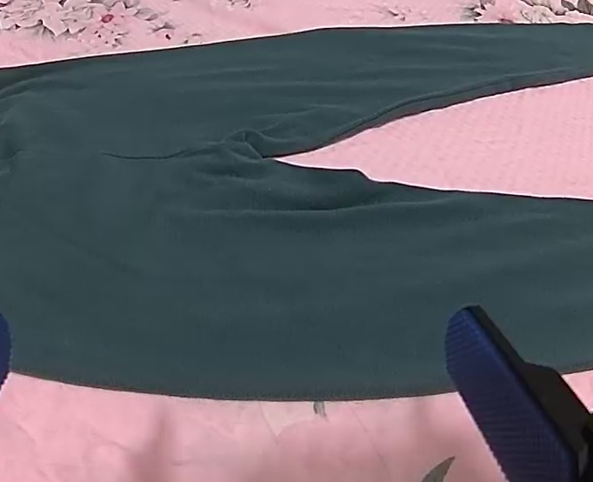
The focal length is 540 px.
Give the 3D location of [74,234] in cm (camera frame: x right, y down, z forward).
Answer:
(-13.3, -0.2, 30.4)

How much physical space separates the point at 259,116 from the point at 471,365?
324 mm

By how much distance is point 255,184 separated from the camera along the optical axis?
0.343 m

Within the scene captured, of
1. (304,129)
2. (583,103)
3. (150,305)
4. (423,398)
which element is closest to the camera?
(423,398)

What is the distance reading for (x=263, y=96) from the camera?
417 mm

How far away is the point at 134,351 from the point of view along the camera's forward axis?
0.254 m

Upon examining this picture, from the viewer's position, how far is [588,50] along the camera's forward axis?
0.515 metres

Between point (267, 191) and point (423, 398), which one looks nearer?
point (423, 398)

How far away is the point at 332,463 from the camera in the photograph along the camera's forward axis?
218 millimetres

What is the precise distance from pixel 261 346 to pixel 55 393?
10.4cm

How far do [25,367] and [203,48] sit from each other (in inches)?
13.53

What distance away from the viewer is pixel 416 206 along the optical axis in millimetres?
335

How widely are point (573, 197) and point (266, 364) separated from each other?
243 mm

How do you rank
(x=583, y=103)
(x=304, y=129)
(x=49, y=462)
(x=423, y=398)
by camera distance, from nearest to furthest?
(x=49, y=462) → (x=423, y=398) → (x=304, y=129) → (x=583, y=103)

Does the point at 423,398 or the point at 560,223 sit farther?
the point at 560,223

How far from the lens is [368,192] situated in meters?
0.342

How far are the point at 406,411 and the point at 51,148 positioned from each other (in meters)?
0.298

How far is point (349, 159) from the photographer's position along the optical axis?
37.8 centimetres

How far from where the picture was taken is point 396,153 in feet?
1.265

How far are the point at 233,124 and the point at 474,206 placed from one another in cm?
18.4

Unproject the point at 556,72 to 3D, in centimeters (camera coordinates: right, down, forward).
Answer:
(26.7, -15.7, 47.7)

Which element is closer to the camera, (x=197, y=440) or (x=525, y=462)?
(x=525, y=462)

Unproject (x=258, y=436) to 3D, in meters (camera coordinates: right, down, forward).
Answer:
(-0.015, 0.087, 0.227)
